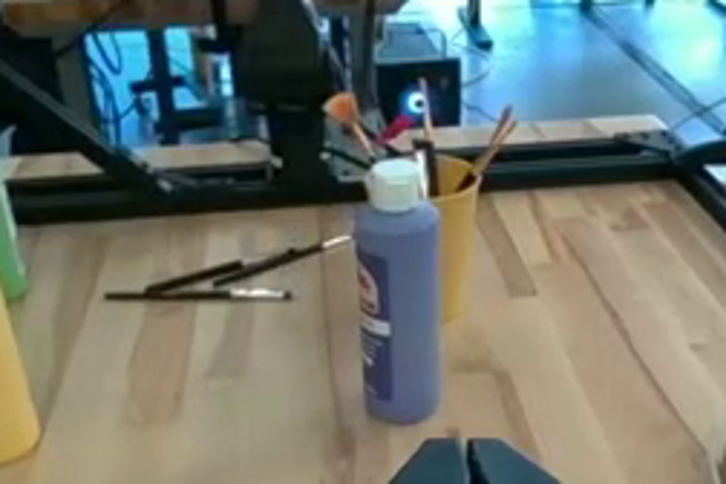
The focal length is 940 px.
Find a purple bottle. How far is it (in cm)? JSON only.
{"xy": [399, 289], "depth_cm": 54.6}
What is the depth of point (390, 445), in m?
0.576
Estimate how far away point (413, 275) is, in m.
0.542
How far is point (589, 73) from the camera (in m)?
3.645
